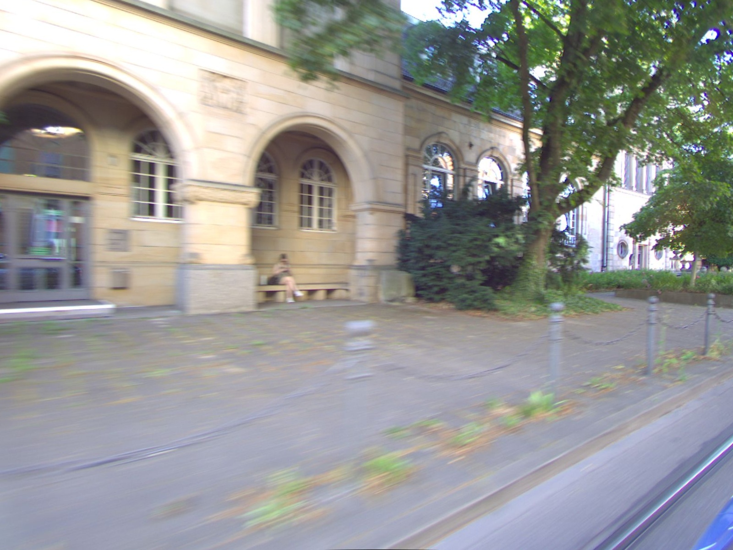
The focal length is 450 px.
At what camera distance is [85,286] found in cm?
1085

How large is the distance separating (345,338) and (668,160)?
15016mm

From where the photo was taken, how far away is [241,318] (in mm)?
9085

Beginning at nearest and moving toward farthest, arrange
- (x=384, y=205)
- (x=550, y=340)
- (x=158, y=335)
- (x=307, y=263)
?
1. (x=158, y=335)
2. (x=550, y=340)
3. (x=384, y=205)
4. (x=307, y=263)

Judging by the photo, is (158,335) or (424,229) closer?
(158,335)

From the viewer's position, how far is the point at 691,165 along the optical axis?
51.1 ft

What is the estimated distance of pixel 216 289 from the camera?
33.5ft

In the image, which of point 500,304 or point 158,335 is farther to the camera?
point 500,304

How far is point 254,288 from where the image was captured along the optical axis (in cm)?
1250

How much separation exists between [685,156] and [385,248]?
1087 centimetres

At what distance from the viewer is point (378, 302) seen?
12788 mm

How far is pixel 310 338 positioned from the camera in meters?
7.51

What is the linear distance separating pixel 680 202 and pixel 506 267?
1264 cm

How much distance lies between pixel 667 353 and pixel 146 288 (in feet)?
36.3

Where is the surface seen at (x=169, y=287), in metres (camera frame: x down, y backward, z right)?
(0.30, -11.67, -4.96)

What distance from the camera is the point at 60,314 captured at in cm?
929

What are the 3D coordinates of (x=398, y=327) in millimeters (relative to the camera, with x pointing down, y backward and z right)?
(965, -8713, 616)

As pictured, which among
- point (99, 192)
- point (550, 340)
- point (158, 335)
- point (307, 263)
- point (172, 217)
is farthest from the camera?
point (307, 263)

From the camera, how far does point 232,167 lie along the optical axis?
1041 cm

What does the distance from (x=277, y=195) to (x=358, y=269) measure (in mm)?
3285

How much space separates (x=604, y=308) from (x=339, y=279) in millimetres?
7987

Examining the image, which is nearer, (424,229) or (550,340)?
(550,340)

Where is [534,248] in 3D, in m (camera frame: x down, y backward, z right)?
(-0.71, -12.34, 4.63)
